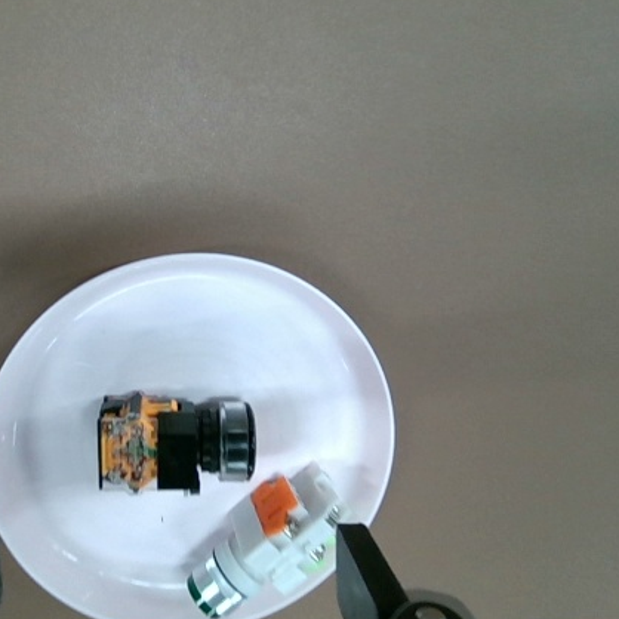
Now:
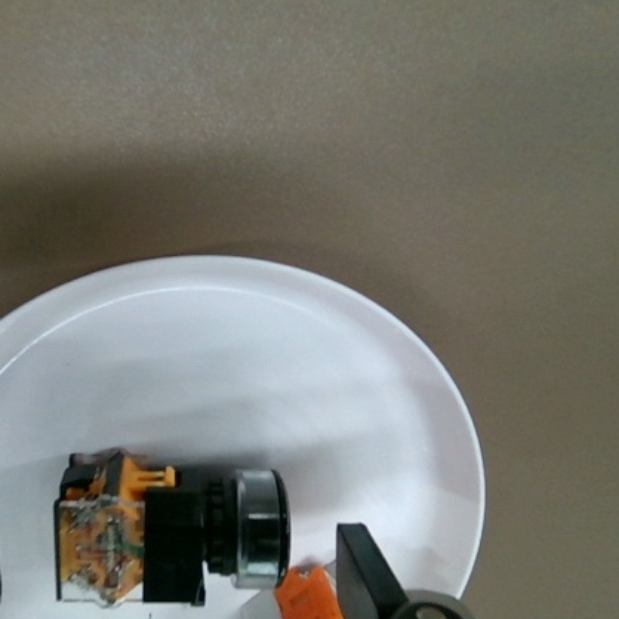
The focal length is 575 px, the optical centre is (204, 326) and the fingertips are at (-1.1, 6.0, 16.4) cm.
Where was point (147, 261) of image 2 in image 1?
[152, 258]
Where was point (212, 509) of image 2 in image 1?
[203, 427]
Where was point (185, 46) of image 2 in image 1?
[176, 120]
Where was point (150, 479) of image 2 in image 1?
[160, 407]
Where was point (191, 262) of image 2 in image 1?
[185, 258]
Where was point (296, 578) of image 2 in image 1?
[267, 486]
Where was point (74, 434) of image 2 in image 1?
[107, 380]
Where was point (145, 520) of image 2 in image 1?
[158, 431]
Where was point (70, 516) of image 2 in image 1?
[107, 428]
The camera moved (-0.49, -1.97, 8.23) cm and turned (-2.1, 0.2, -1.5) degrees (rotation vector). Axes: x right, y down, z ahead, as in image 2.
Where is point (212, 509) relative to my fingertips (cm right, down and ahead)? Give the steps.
Same point in image 1: (203, 427)
Lens distortion: small
With the camera's turn undone = (203, 427) rotated by (2.1, -0.2, 1.5) degrees = (199, 405)
Shift in y = 405 − 509 = -104 px
Pixels from centre = 405 − 326 = 79 px
Depth = (focal length × move down − pixels from centre × move ahead) / shift = (575 × (-1.97) − 79 × 8.23) / (-104) = (-1132.75 − 650.17) / (-104) = -1782.92 / (-104) = 17.1 cm
Right of the camera = (x − centre x) × depth / focal length = (212 − 204) × 17.1 / 575 = 0.2 cm
Down from the camera = (y − centre y) × depth / focal length = (509 − 326) × 17.1 / 575 = 5.4 cm
Offset = (right, down, depth) − fingertips = (0.2, 5.4, 17.1) − (-1.1, 6.0, 16.4) = (1.3, -0.6, 0.7) cm
Between the fingers? maybe
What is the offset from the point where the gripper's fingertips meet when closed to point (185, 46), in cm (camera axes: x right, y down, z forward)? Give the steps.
Same point in image 1: (176, 120)
Lens distortion: small
With the camera's turn undone = (176, 120) rotated by (2.1, -0.2, 1.5) degrees = (179, 95)
Shift in y = 95 − 46 = 49 px
Pixels from centre = 95 − 326 = -231 px
Depth = (focal length × move down − pixels from centre × move ahead) / shift = (575 × (-1.97) − (-231) × 8.23) / 49 = (-1132.75 − (-1901.13)) / 49 = 768.38 / 49 = 15.7 cm
Right of the camera = (x − centre x) × depth / focal length = (185 − 204) × 15.7 / 575 = -0.5 cm
Down from the camera = (y − centre y) × depth / focal length = (46 − 326) × 15.7 / 575 = -7.6 cm
Offset = (right, down, depth) − fingertips = (-0.5, -7.6, 15.7) − (-1.1, 6.0, 16.4) = (0.6, -13.6, -0.7) cm
Between the fingers? no
